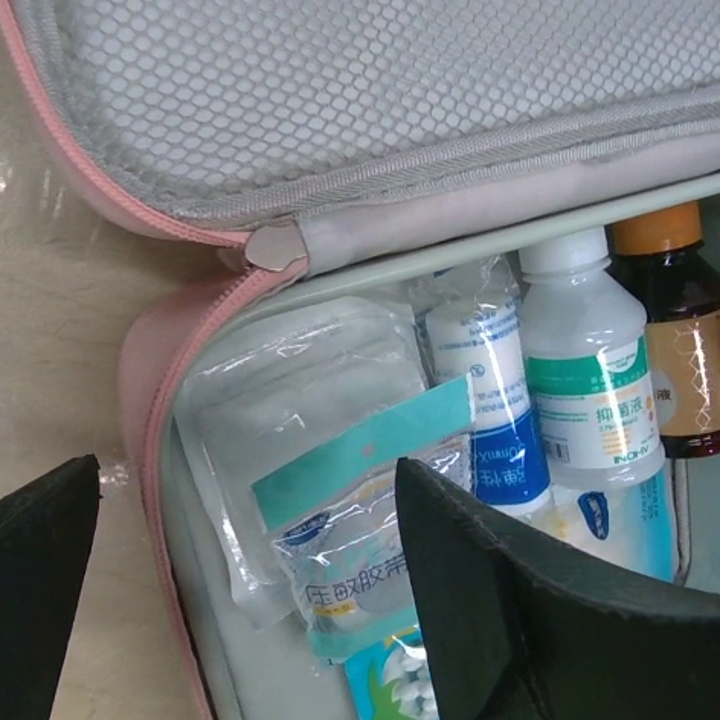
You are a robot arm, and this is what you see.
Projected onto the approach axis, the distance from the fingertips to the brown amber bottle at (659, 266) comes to ninety-seven millimetres.
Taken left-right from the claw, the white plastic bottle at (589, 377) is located one hundred eighteen millimetres right.
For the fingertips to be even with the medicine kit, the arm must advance forty-seven millimetres.
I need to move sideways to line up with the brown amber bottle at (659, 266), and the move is one hundred fifty-four millimetres right.
